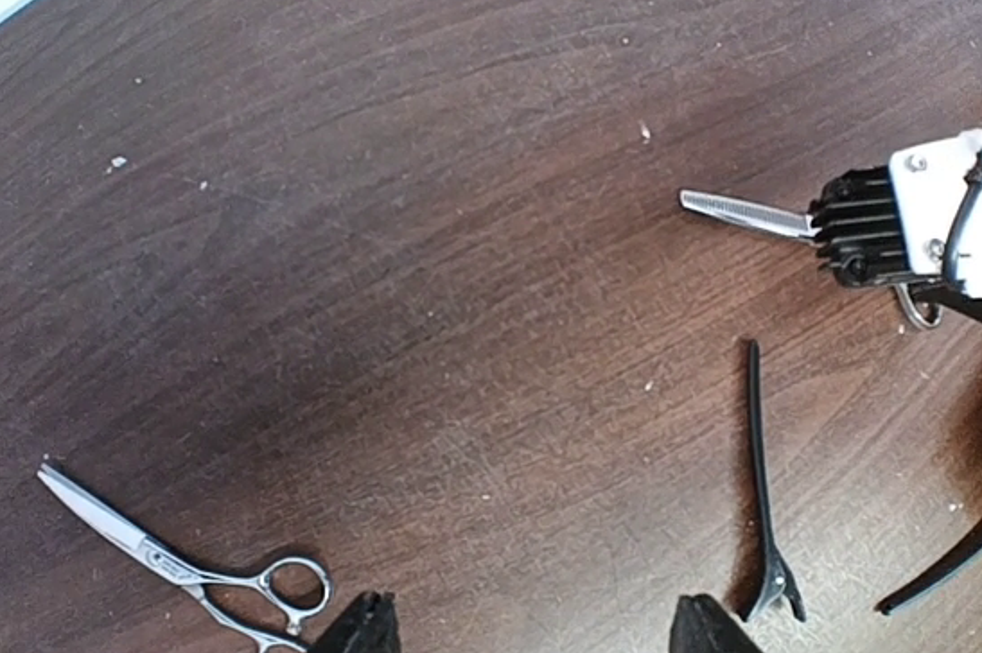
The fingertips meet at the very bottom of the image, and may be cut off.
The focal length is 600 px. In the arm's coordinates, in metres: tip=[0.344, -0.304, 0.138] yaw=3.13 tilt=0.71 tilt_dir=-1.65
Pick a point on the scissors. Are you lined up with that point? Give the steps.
Scissors: pixel (137, 542)
Where the gripper would land, going straight down: (511, 550)
Offset right in the image ≈ -0.153 m
Offset up in the image ≈ -0.011 m
Image right, in the arm's axes = (cos(yaw), sin(yaw)) = (cos(3.13), sin(3.13)) = (-1.000, 0.012)
Image up, in the arm's axes = (-sin(yaw), cos(yaw)) = (-0.012, -1.000)
Move = offset right × image right + offset up × image up = -0.153 × (-1.000, 0.012) + (-0.011) × (-0.012, -1.000) = (0.153, 0.009) m
Target = tip + move = (0.344, -0.304) + (0.153, 0.009) = (0.497, -0.295) m
Length of the move = √(0.153² + 0.009²) = 0.153 m
Lined up (within 0.02 m)? 0.153 ≥ 0.02, so no
